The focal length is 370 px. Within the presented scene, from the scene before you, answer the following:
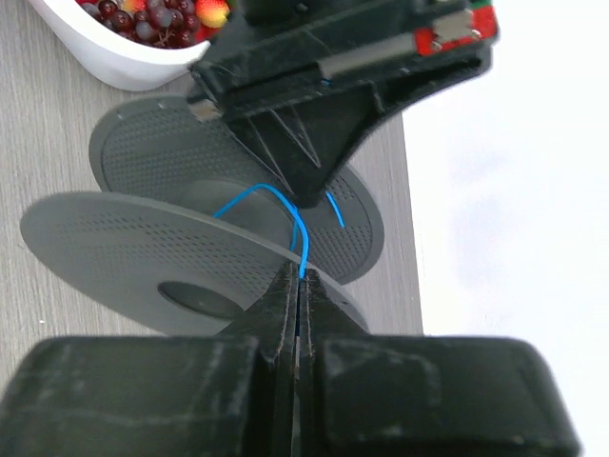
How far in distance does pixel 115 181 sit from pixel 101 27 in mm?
165

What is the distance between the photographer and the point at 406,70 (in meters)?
0.11

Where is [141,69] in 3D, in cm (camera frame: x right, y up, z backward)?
(-16.1, 15.4, -36.1)

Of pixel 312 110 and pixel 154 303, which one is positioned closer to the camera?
pixel 312 110

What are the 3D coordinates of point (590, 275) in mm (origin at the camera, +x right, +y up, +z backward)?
(385, -64, -498)

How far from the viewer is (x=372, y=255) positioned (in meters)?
0.24

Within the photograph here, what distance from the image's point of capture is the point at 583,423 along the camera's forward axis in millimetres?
517

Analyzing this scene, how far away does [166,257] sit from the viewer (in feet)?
0.56

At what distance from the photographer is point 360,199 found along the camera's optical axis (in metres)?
0.20

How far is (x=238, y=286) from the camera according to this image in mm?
177

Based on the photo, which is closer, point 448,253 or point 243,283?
point 243,283

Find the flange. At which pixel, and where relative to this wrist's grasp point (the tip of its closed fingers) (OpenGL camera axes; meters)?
(124, 249), offset (-0.083, 0.008, -0.025)

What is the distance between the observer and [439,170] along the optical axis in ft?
2.24

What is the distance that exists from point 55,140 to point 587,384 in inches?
29.02

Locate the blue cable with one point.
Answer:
(298, 220)

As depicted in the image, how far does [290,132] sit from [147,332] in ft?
1.19

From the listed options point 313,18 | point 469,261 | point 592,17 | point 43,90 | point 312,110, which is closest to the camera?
point 313,18

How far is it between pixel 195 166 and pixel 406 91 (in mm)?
118

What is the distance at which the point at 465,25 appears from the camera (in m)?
0.10
